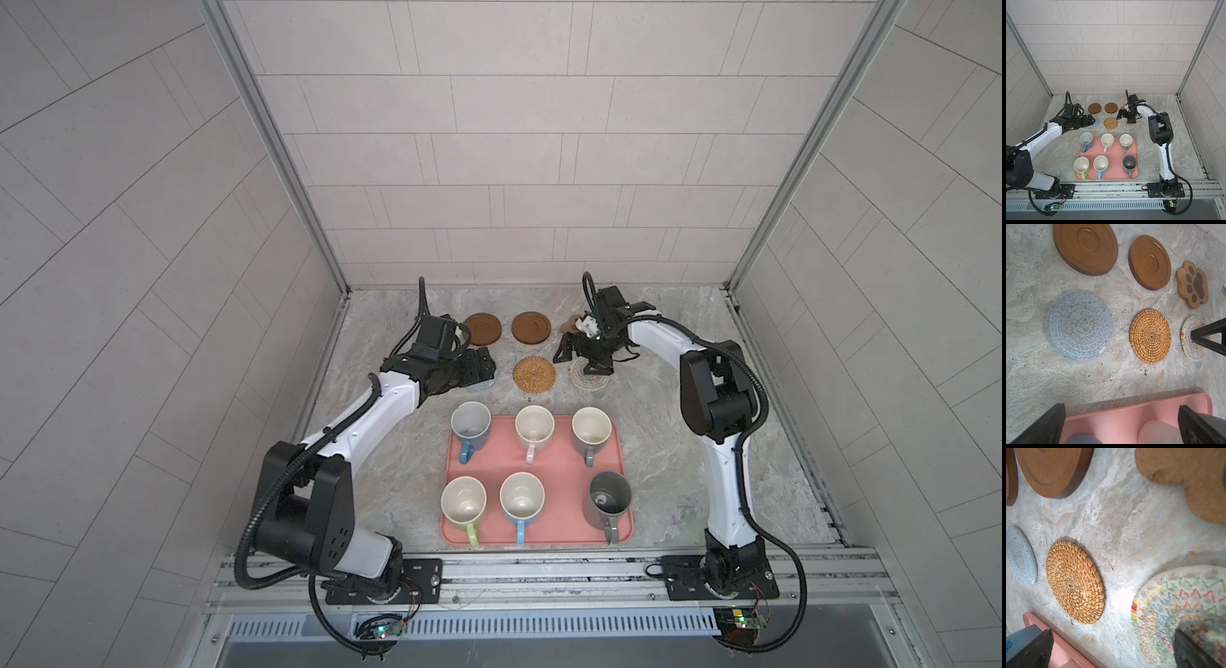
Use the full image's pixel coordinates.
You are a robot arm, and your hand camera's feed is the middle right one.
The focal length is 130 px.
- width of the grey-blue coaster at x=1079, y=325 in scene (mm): 105
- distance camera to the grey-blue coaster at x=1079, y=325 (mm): 209
